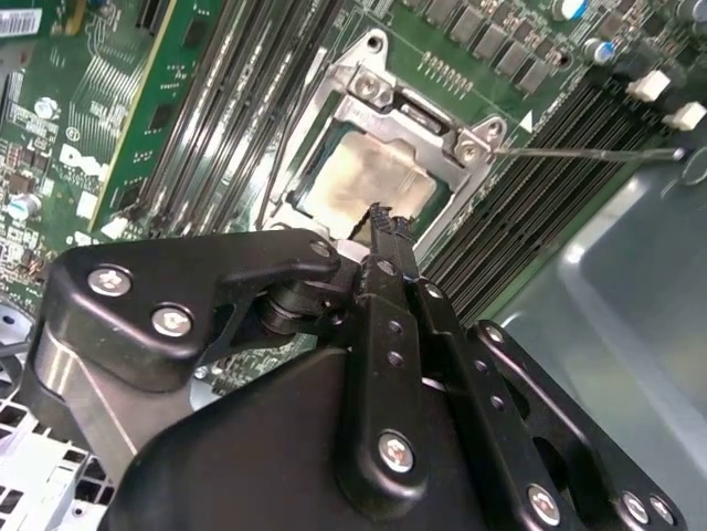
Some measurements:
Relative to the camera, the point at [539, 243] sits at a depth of 7.7 in.
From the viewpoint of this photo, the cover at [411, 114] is 6.4 in away.
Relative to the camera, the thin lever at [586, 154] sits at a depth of 6.8 in.
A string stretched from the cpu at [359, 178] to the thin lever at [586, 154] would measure 3.6 in.
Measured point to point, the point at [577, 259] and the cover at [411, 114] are 3.9 in apart.
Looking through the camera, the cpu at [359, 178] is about 6.8 in away.
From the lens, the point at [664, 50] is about 6.1 in away.
